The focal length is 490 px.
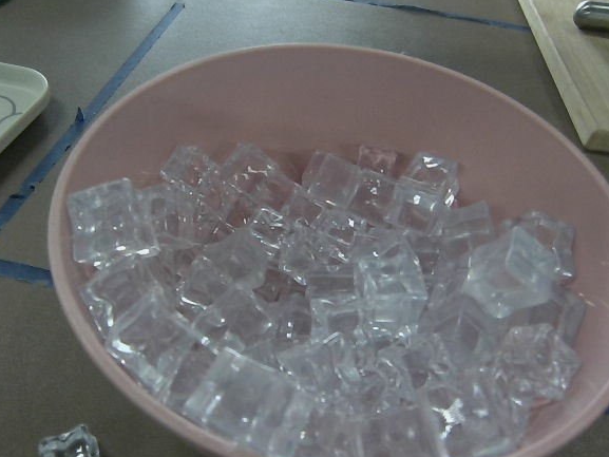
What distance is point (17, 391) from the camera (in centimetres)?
21.1

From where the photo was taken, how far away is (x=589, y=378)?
0.497 feet

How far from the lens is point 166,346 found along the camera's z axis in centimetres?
14.5

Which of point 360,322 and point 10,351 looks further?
point 10,351

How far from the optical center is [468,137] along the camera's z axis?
0.768 feet

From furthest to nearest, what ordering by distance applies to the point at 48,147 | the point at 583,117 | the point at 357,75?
the point at 583,117 → the point at 48,147 → the point at 357,75

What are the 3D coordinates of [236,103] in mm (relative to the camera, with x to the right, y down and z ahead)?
(-33, -60, 237)

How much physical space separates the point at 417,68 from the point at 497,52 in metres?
0.271

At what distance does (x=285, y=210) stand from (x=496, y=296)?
4.04 inches

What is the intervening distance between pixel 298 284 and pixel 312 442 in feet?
0.304

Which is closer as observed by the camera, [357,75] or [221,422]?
[221,422]

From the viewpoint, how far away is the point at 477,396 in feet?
0.485

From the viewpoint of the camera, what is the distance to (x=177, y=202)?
0.208m

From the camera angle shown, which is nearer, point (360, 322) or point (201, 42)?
point (360, 322)

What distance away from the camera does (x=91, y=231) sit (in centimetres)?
15.9

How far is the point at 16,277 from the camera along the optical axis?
25.0cm

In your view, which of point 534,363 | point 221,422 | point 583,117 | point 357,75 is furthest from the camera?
point 583,117

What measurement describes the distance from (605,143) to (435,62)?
6.02 inches

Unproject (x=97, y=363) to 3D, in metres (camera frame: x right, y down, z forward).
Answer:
(-0.054, 0.035, 0.126)

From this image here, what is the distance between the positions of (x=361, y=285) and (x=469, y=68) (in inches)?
12.65

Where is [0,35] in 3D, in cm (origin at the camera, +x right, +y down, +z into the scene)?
(-25.4, -16.2, 40.6)

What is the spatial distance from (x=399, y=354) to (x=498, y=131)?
0.385 ft

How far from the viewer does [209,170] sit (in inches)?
8.91
